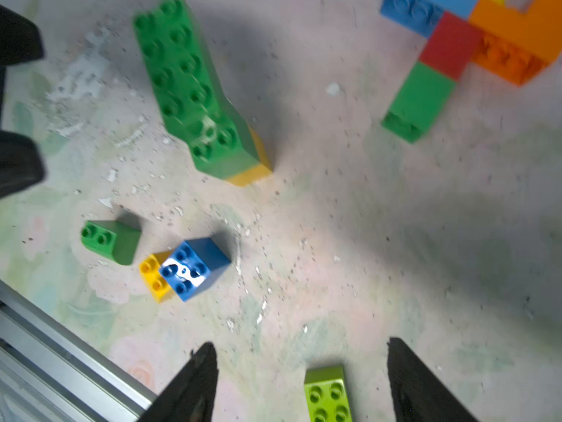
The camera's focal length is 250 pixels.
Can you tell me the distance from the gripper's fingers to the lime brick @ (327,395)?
The gap is 123 millimetres.
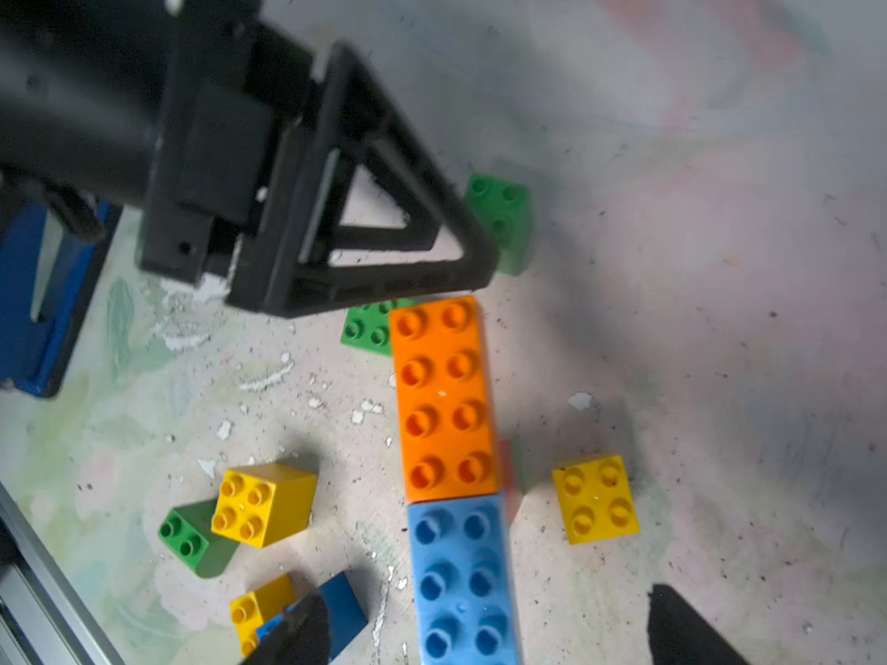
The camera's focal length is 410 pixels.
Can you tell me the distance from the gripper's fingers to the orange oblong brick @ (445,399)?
The gap is 62 millimetres.
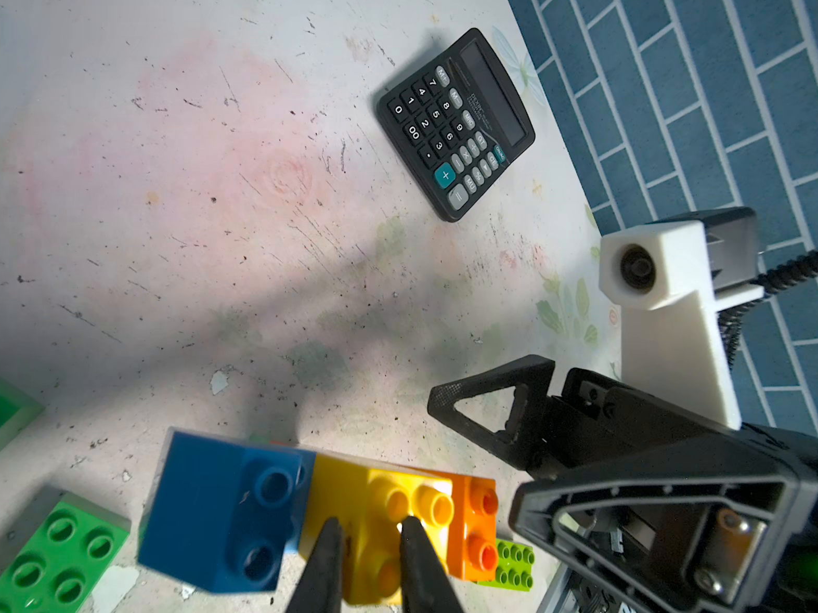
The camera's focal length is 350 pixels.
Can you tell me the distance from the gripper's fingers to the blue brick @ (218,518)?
The gap is 40 millimetres.
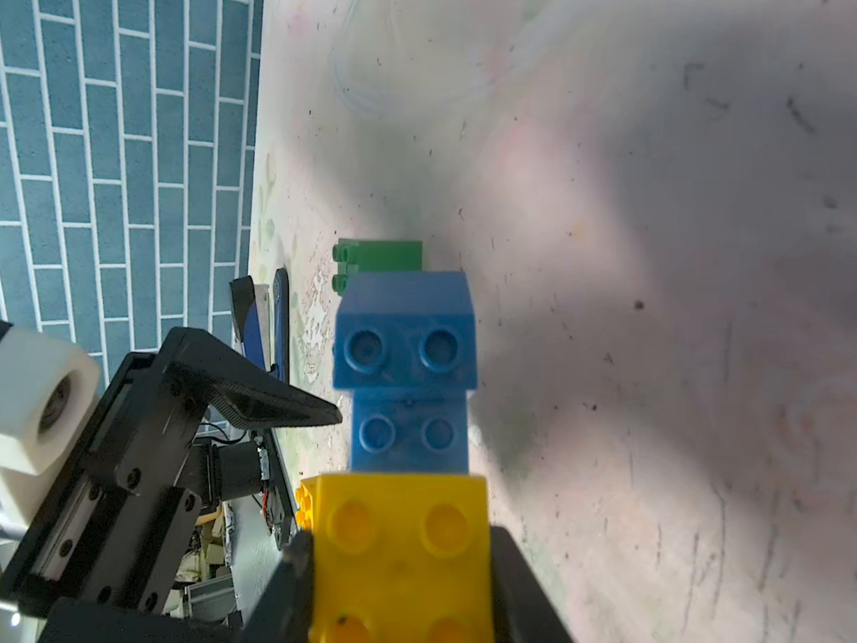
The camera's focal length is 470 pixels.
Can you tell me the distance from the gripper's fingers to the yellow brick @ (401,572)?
The gap is 17 millimetres.
